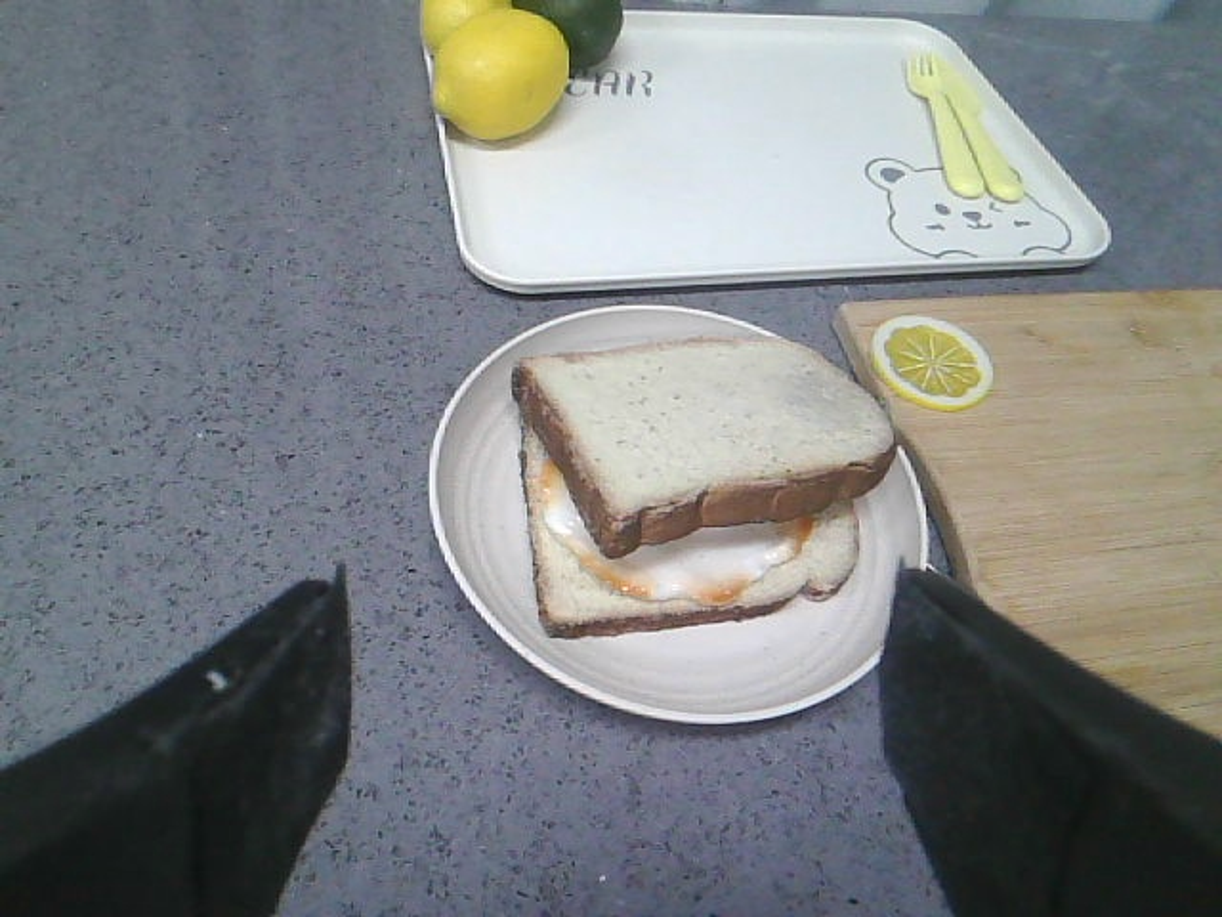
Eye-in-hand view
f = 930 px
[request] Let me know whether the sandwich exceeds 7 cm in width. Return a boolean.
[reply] true
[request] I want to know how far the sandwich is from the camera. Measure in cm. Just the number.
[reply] 33.7
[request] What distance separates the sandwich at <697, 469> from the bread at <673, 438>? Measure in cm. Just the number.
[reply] 1.9
